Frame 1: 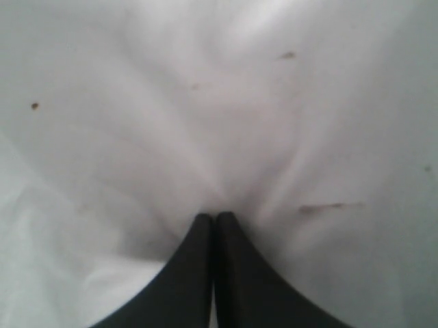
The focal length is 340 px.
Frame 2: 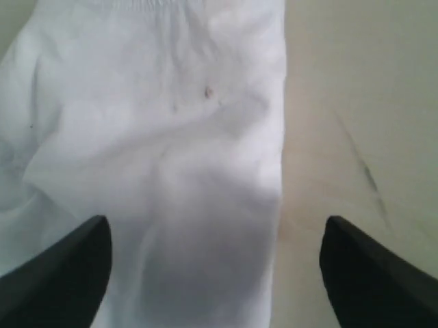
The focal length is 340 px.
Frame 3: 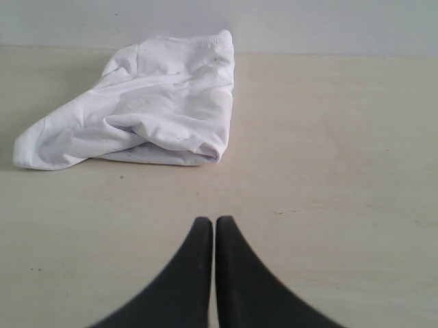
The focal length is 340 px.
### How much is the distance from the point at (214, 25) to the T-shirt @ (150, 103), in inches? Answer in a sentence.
A string stretched from the point at (214, 25) to the T-shirt @ (150, 103) would measure 9.9 in.

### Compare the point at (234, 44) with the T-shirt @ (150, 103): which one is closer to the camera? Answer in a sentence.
Between the point at (234, 44) and the T-shirt @ (150, 103), the lens is nearest to the T-shirt @ (150, 103).

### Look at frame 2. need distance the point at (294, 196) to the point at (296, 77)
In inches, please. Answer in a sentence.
Measured point to point, the point at (294, 196) and the point at (296, 77) are 2.2 in apart.

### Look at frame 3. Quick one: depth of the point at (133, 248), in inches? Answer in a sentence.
In camera coordinates, the point at (133, 248) has a depth of 12.2 in.

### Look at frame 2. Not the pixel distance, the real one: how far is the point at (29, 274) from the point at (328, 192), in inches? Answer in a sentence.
The 3D distance between the point at (29, 274) and the point at (328, 192) comes to 4.2 in.

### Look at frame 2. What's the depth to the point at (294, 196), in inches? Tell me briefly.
The scene depth at the point at (294, 196) is 5.7 in.

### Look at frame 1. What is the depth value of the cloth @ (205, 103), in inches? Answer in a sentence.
The estimated depth of the cloth @ (205, 103) from the camera is 4.6 in.

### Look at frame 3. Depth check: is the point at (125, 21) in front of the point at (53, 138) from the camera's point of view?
no

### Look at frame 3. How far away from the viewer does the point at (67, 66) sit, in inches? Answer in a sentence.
The point at (67, 66) appears at a camera distance of 24.0 in.

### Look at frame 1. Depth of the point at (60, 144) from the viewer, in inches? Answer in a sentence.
From the lens, the point at (60, 144) is about 4.9 in away.

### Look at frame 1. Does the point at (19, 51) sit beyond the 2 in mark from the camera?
yes

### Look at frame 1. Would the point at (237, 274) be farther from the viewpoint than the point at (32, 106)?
no

